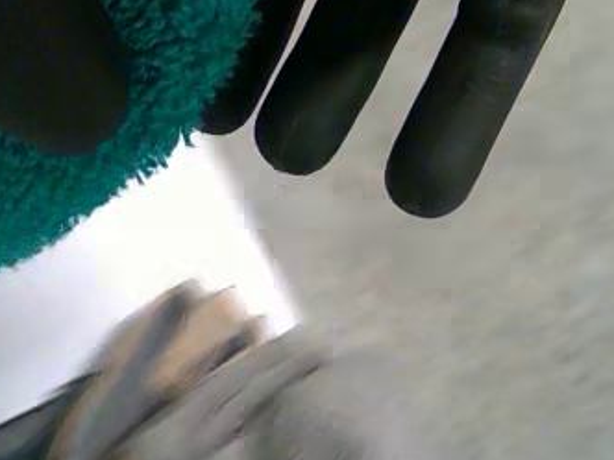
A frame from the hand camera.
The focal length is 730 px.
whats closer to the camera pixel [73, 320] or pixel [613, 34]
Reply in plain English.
Pixel [73, 320], I think.
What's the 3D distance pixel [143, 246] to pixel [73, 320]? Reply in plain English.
My estimate is 93 mm.
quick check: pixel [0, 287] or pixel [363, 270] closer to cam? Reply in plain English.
Pixel [0, 287] is the nearer one.
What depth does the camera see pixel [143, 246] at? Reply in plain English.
The depth is 481 mm.
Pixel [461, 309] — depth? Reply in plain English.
Pixel [461, 309] sits about 692 mm away.
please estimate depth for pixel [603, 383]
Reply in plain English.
Depth: 670 mm.
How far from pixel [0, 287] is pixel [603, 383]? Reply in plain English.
That's roughly 523 mm.
